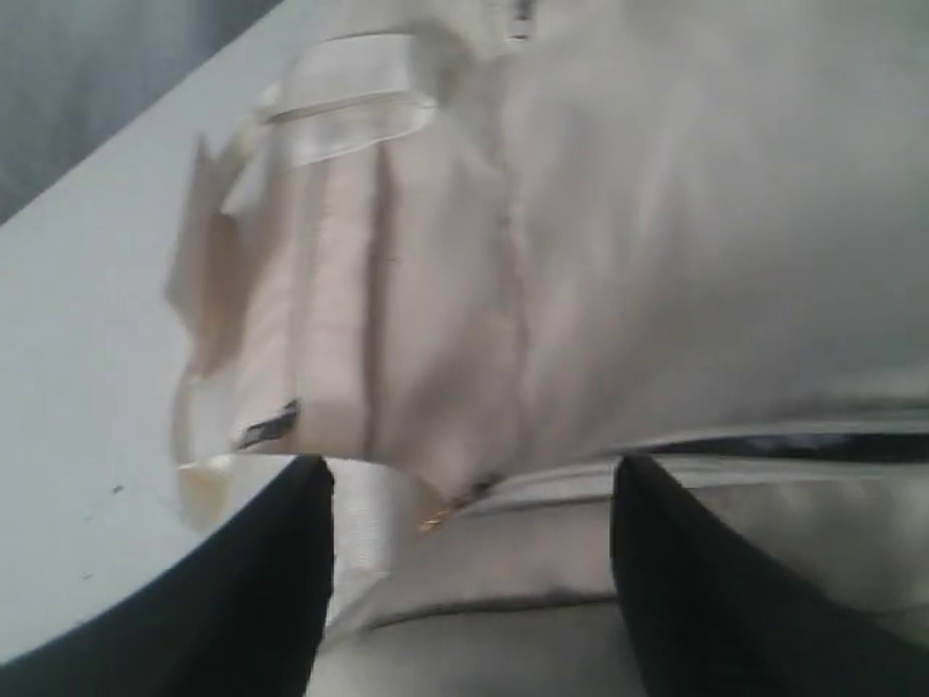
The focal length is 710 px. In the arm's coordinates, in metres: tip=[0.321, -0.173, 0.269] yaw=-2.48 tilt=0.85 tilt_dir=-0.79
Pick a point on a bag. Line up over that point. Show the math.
Bag: pixel (562, 231)
Going straight down, the gripper lands at: (511, 579)
Error right in the image ≈ 0.023 m
Error up in the image ≈ 0.161 m
Image right, in the arm's axes = (cos(yaw), sin(yaw)) = (cos(-2.48), sin(-2.48)) = (-0.789, -0.614)
Image up, in the arm's axes = (-sin(yaw), cos(yaw)) = (0.614, -0.789)
Move = error right × image right + error up × image up = 0.023 × (-0.789, -0.614) + 0.161 × (0.614, -0.789) = (0.081, -0.141) m
New position = tip + move = (0.321, -0.173) + (0.081, -0.141) = (0.402, -0.314) m
Distance to move = √(0.081² + (-0.141)²) = 0.163 m
Lined up to begin with (within 0.02 m)? 0.163 ≥ 0.02, so no
